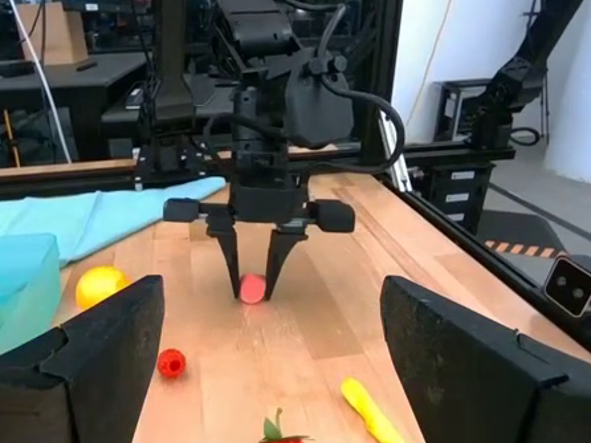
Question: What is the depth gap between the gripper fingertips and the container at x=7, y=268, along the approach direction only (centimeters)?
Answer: 30.9 cm ahead.

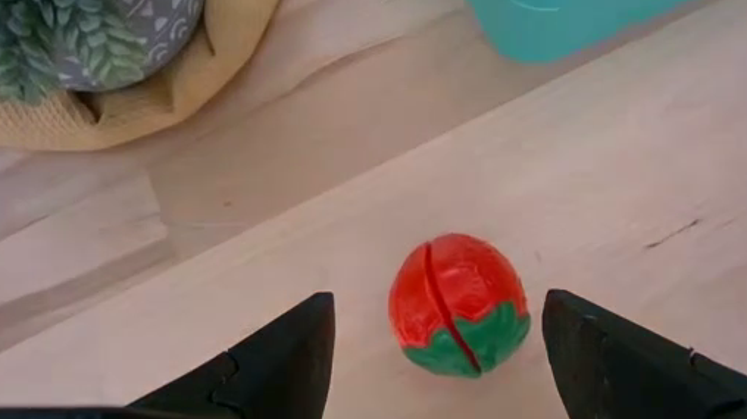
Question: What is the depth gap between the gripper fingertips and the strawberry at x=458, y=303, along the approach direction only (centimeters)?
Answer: 3.1 cm ahead.

